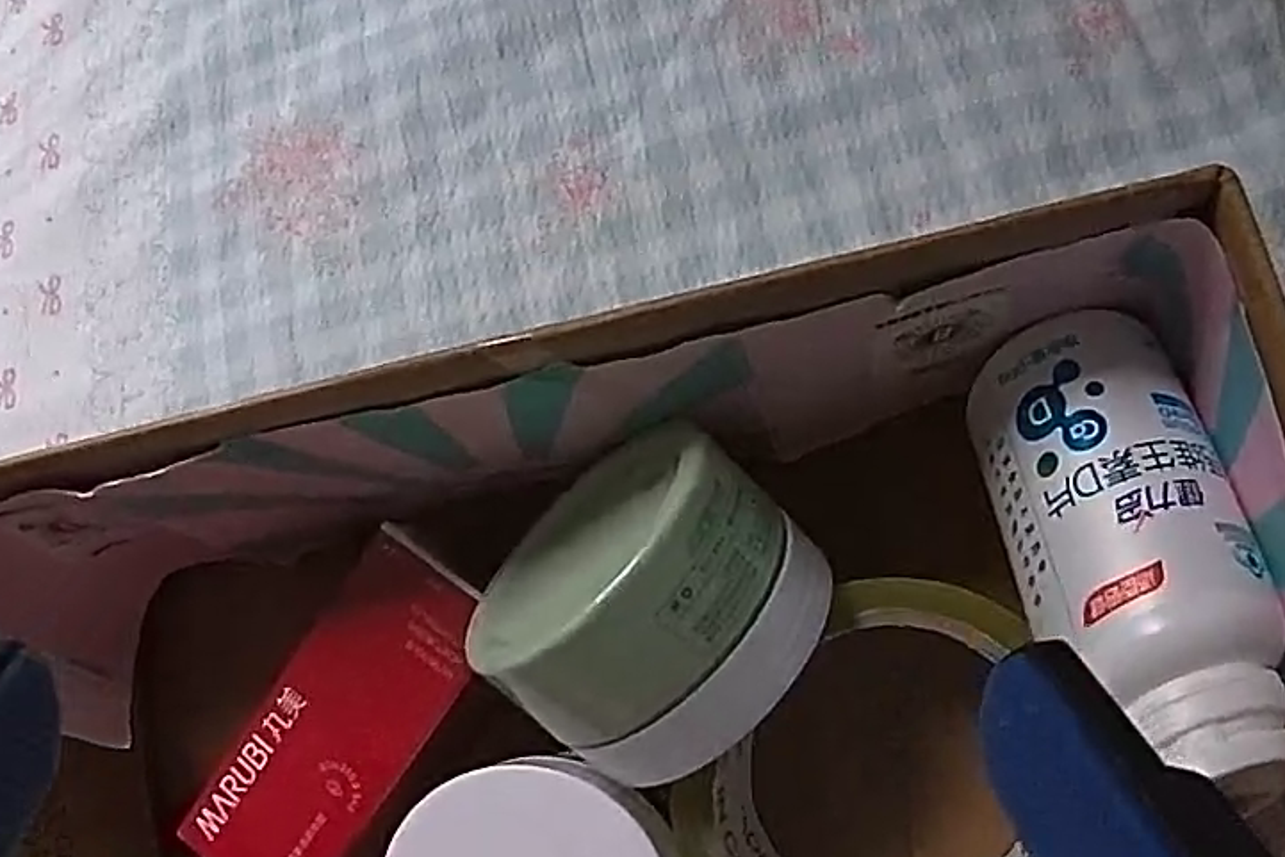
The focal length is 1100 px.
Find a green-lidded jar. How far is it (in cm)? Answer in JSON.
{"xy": [654, 604], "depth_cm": 19.3}
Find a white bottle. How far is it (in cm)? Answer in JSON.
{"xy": [1127, 515], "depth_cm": 17.1}
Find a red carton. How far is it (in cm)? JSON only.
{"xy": [332, 738], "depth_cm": 25.2}
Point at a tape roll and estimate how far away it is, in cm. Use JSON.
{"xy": [886, 836], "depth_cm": 23.8}
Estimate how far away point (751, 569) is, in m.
0.20
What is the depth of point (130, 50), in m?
0.40
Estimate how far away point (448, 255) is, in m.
0.32
